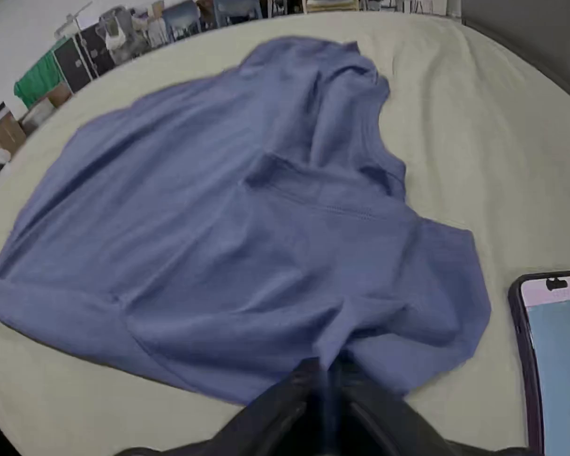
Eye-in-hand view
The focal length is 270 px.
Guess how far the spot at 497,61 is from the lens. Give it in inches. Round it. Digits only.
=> 15
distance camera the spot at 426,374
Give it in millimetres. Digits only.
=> 95
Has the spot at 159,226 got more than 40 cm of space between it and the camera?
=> no
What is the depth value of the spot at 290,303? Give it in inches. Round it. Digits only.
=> 5
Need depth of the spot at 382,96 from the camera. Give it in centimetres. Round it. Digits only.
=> 29
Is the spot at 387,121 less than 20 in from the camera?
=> yes
